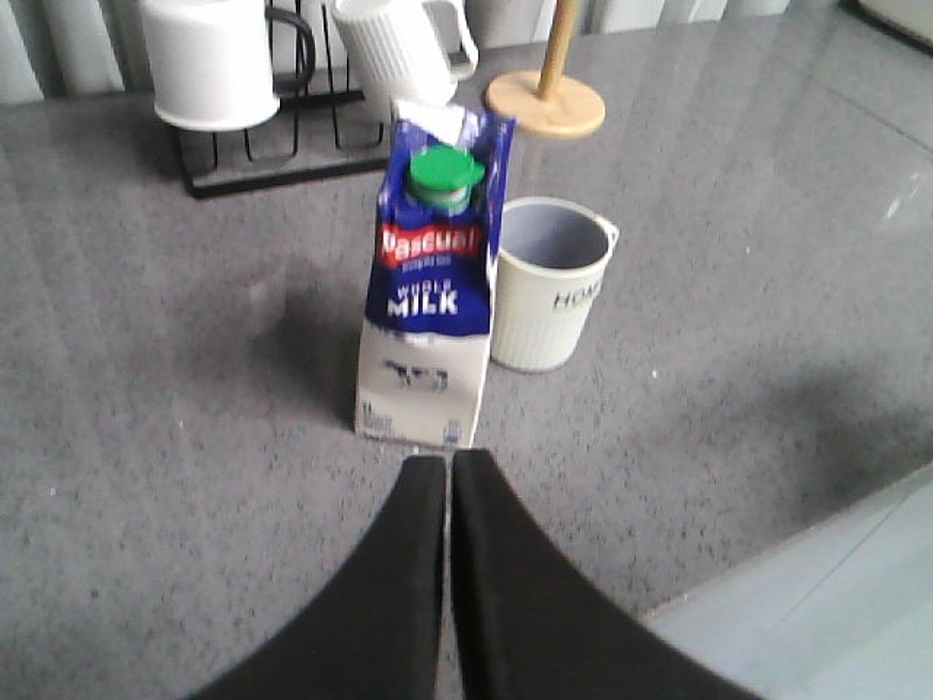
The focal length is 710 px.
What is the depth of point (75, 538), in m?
0.377
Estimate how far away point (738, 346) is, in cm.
53.4
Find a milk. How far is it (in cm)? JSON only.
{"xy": [429, 276], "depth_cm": 34.5}
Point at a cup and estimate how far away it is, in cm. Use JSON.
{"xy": [548, 282], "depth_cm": 43.7}
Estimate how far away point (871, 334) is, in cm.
55.2
